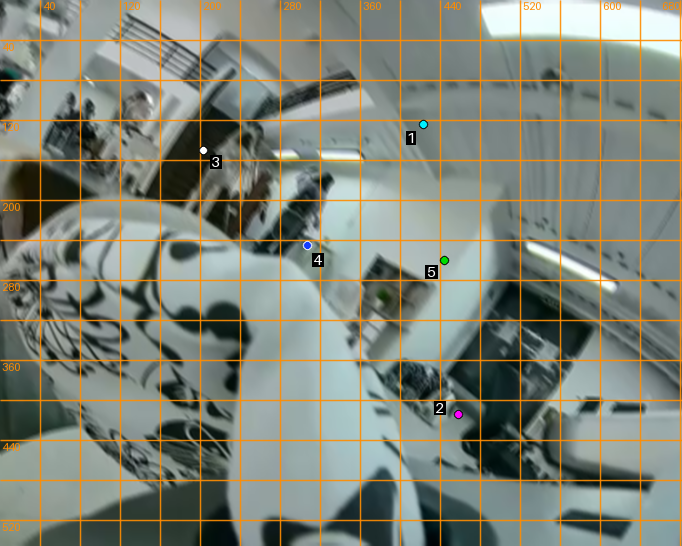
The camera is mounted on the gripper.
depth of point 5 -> 284 centimeters.
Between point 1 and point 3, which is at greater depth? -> Point 3.
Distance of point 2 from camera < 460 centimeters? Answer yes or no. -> Yes.
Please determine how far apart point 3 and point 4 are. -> 312 centimeters.
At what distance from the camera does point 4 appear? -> 399 centimeters.
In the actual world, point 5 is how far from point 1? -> 166 centimeters.
